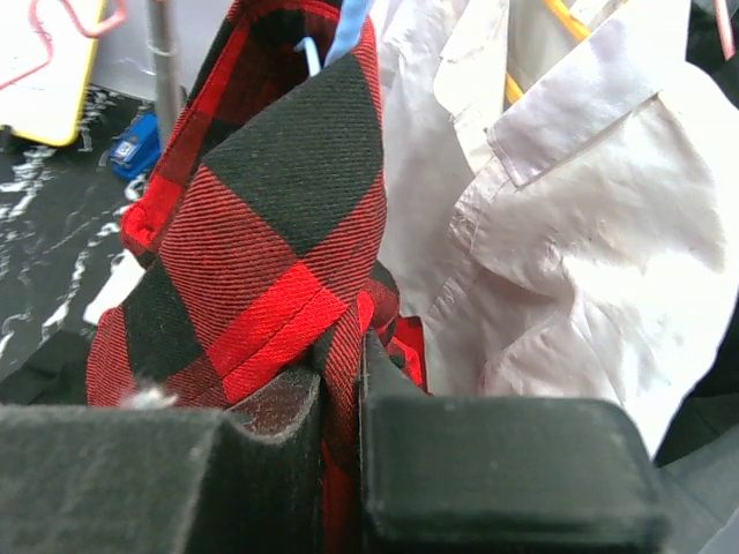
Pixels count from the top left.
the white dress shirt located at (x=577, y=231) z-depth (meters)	0.27
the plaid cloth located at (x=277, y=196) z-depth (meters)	0.09
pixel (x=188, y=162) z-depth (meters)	0.18
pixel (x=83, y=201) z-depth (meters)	0.58
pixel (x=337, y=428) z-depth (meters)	0.10
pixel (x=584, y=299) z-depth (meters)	0.26
